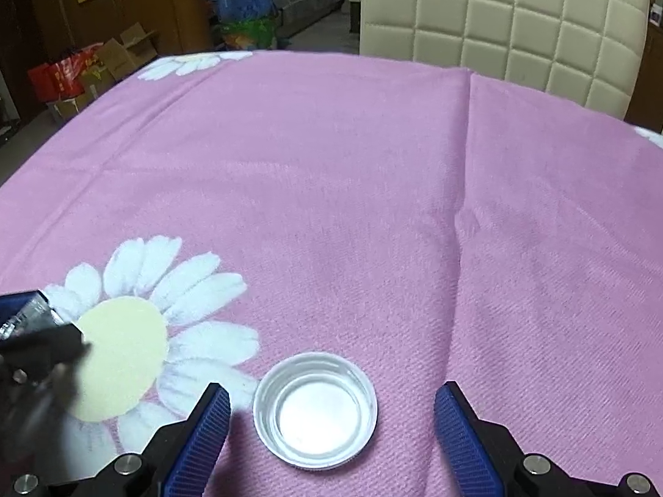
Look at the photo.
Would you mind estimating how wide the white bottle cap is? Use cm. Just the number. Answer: 4.1
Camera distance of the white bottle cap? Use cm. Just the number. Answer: 12.3
